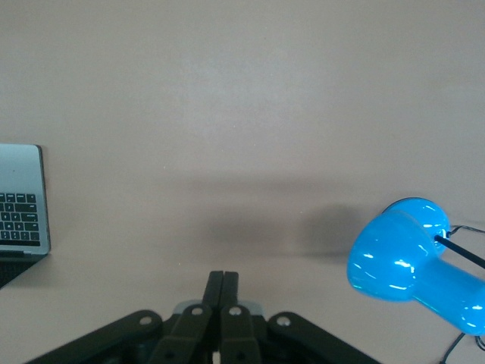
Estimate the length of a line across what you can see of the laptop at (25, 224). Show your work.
Real size ~ 22.5 cm
Edges: (25, 145), (25, 271)
Size in pixels = 271 - 145 = 126 px
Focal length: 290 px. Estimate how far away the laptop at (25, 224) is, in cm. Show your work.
Distance = focal length * real size / size in pixels = 290 * 22.5 / 126 = 51.8 cm
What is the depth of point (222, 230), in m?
0.562
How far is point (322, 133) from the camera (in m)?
0.528
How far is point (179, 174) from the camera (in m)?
0.542
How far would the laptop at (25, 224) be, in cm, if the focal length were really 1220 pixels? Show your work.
Distance = focal length * real size / size in pixels = 1220 * 22.5 / 126 = 217.9 cm
